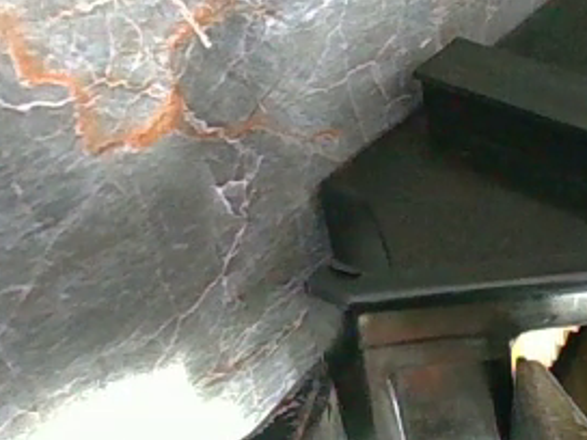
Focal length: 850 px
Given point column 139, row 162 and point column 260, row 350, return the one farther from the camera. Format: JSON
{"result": "point column 260, row 350"}
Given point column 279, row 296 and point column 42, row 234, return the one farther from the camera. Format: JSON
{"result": "point column 279, row 296"}
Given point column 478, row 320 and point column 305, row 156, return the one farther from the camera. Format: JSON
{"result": "point column 305, row 156"}
